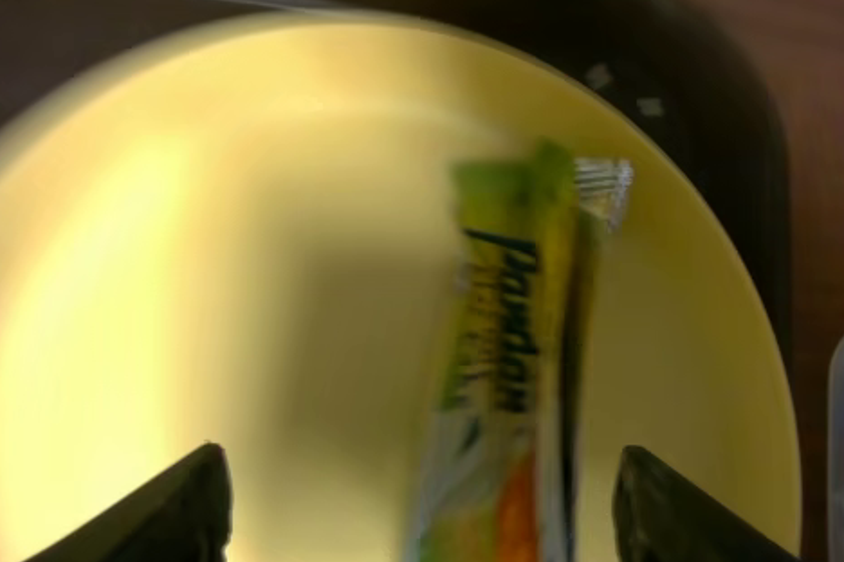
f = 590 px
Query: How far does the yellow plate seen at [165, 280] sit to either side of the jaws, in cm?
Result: Left: 5.7 centimetres.
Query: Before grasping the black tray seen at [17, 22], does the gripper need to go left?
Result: Yes.
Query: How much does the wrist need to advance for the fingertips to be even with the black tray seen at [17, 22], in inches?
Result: 3.3 inches.
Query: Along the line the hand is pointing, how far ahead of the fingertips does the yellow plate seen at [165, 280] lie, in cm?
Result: 4.9 centimetres.
